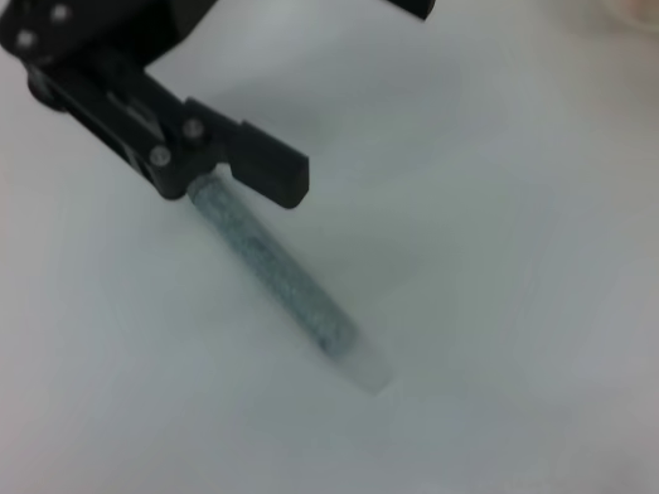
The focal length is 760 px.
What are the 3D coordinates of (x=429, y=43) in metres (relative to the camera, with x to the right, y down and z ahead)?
(0.039, -0.080, 0.302)

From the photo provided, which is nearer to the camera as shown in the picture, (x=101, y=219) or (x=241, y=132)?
(x=241, y=132)

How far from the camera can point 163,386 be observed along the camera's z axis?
25.9 centimetres

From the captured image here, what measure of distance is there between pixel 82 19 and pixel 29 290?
0.446 feet

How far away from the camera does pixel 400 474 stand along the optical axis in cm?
23.6

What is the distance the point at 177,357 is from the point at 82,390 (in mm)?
34

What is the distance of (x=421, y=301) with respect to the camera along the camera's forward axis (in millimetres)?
258

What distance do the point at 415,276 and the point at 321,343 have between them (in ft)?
0.130

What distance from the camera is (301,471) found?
24.1cm

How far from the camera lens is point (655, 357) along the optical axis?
0.786ft

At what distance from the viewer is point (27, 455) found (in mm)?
256

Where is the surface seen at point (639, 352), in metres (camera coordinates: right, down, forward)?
(0.098, 0.033, 0.241)

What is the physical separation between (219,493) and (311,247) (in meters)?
0.088

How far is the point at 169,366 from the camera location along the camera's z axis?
26.2 cm

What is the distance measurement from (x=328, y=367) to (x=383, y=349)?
1.9 cm

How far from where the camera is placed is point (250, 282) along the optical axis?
0.888ft

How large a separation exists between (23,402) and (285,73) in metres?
0.156

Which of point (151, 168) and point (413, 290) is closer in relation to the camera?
point (151, 168)

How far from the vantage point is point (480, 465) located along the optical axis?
234mm

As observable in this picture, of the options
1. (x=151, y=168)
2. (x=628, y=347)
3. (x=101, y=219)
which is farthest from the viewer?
(x=101, y=219)

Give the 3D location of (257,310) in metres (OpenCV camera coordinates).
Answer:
(-0.025, 0.022, 0.266)

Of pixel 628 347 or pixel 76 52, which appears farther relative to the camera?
pixel 628 347

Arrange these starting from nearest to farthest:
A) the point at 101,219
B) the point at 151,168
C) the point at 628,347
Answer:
the point at 151,168, the point at 628,347, the point at 101,219
